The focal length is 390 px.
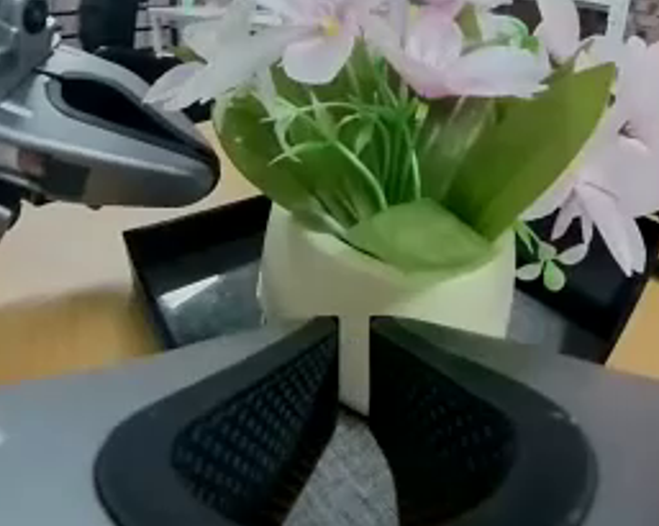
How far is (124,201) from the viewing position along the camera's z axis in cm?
16.2

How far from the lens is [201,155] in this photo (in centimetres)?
17.6

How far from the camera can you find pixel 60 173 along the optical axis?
0.471ft

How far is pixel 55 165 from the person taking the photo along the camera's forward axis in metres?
0.140

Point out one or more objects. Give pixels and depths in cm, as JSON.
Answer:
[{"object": "pot", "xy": [391, 283], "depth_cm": 14.3}]

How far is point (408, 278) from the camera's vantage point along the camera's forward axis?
14.1 centimetres

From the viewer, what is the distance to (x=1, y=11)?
0.415 feet

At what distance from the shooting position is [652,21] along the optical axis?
1100 mm
